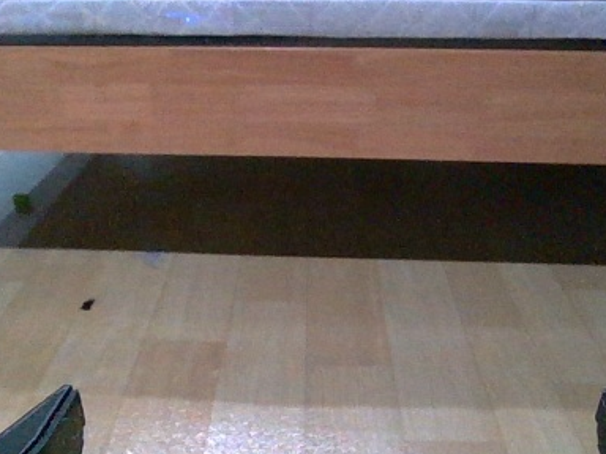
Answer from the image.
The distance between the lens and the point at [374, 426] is 830 mm.
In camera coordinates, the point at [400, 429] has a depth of 825 mm.
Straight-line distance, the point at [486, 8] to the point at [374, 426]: 619 mm.
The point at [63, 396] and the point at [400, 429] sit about 788 mm from each other.
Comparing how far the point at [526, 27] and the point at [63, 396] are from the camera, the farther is the point at [526, 27].
